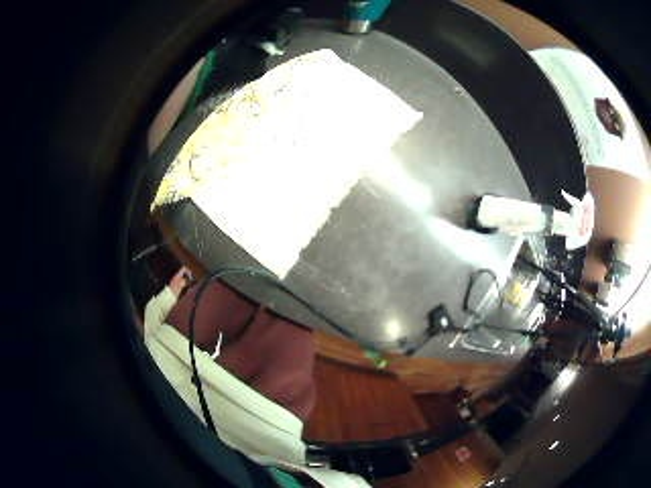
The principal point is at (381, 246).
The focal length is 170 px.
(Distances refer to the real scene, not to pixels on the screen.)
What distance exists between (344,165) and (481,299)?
1.466ft

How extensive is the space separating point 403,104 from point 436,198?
0.193m

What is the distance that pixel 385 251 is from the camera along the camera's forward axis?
11.05 inches

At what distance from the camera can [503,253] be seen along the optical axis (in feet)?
1.222

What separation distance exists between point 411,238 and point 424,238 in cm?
2.5

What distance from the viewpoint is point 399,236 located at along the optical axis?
28.3cm

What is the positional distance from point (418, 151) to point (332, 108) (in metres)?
0.167

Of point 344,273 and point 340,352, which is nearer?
point 344,273

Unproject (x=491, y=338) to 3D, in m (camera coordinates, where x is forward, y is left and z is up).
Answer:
(0.466, -0.406, -0.343)

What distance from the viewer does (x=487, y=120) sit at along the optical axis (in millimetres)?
291

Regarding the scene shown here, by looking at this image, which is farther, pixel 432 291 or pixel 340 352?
pixel 340 352

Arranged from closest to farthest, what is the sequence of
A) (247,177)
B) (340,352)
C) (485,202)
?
1. (247,177)
2. (485,202)
3. (340,352)

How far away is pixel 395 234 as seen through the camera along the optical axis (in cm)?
28.0

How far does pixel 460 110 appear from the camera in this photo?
269mm

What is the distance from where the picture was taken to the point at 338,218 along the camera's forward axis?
0.821 feet

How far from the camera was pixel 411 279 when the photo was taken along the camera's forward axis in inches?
12.01

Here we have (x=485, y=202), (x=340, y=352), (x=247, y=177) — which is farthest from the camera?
(x=340, y=352)

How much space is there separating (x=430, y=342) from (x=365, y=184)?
0.386 m

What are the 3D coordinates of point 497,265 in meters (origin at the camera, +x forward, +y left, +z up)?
(0.374, -0.309, -0.052)

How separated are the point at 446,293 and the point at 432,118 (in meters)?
0.367

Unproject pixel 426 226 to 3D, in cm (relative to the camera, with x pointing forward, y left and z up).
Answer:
(29.3, -8.0, 3.5)

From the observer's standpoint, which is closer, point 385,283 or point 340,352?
point 385,283

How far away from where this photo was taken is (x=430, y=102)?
9.82 inches
